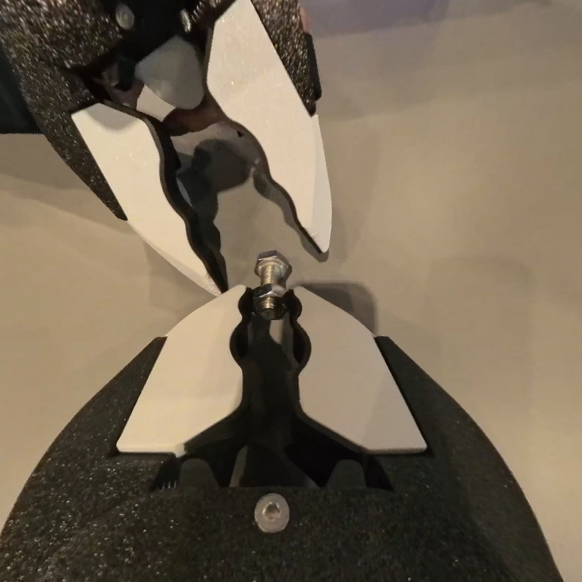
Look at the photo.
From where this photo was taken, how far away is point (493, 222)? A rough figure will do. 19 centimetres.
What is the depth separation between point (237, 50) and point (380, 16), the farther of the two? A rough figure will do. 16 centimetres.
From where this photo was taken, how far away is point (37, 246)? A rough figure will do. 17 centimetres.
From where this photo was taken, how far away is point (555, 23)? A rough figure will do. 27 centimetres.
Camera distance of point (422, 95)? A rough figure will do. 23 centimetres.
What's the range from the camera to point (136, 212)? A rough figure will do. 12 centimetres.
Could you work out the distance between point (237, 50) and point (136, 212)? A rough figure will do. 7 centimetres.
